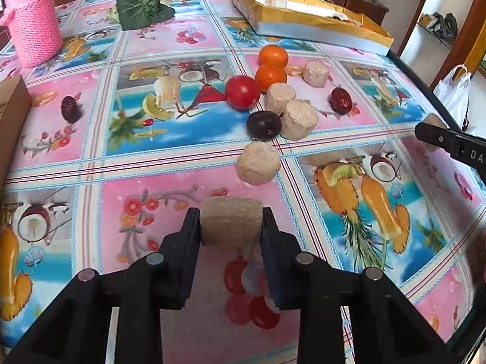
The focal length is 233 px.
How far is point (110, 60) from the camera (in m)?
0.24
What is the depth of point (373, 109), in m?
0.23
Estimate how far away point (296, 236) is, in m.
0.14
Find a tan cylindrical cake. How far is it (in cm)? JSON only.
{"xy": [232, 220], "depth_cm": 10.5}
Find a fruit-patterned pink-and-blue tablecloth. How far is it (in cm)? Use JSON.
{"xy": [171, 24], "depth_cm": 31.3}
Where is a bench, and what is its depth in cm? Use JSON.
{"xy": [175, 160], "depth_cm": 16.4}
